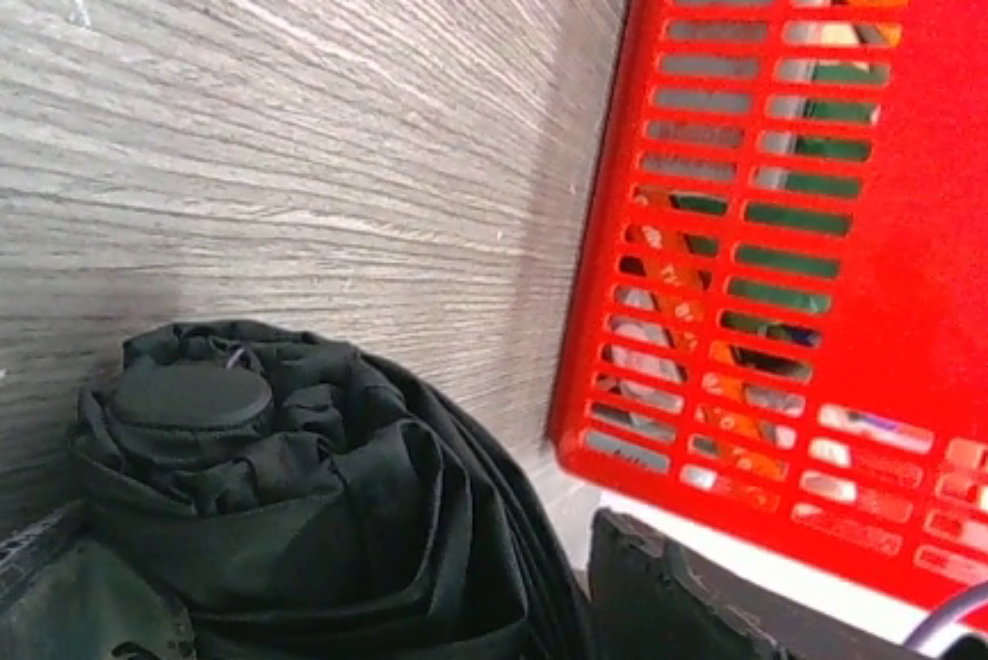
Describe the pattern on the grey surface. Wavy, streaked wood grain
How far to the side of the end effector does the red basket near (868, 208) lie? 21.0 cm right
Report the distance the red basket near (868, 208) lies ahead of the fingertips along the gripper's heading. 21.4 cm
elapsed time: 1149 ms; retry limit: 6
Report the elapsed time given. The elapsed time is 1149 ms.
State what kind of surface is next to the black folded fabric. The black folded fabric is next to a grey surface with a wood-grain look.
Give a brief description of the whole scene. A bundle of black folded fabric with a round, flat black end sits at the lower left, against a grey wood-grain surface. On the right is a red plastic basket with slotted sides, and orange, green and white items show through its openings.
